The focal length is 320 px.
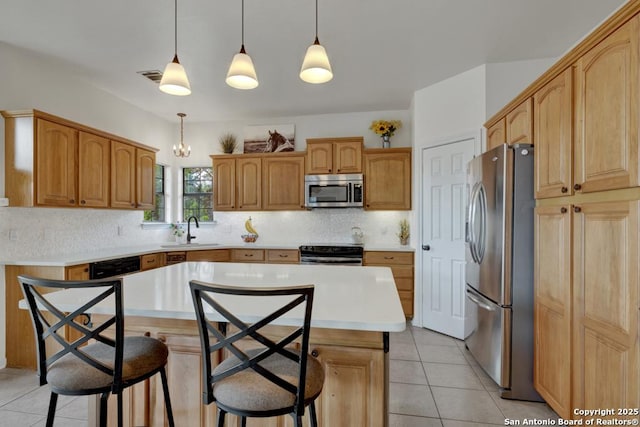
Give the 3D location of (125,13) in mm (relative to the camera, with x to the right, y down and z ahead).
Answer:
(-1459, -1500, 2385)

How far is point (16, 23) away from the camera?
8.14 feet

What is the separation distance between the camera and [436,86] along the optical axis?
3.67 meters

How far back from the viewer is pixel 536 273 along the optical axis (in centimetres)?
216

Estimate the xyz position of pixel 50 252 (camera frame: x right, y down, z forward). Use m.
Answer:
(-2.65, 0.38, 3.12)

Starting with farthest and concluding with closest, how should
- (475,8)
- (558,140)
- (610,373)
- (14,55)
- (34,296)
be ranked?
(14,55) → (475,8) → (558,140) → (610,373) → (34,296)

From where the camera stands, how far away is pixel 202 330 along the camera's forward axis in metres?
1.12

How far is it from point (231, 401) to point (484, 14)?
118 inches

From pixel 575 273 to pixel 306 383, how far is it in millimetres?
1592

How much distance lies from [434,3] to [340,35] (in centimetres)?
77

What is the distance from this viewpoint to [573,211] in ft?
5.78

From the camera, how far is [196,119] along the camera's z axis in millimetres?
5043

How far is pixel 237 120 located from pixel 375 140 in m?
2.21

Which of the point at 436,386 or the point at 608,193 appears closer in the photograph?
the point at 608,193

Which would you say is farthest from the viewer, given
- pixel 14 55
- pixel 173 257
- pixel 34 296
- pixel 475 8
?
pixel 173 257

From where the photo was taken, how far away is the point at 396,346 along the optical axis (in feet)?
10.6

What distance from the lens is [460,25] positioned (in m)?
2.57

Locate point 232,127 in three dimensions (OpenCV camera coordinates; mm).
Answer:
(-1405, -1381, 5105)

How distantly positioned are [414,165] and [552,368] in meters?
2.63

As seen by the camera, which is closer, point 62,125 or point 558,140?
point 558,140

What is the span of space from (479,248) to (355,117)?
2834mm

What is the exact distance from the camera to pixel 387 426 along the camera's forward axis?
1.43 metres

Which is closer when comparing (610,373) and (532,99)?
(610,373)
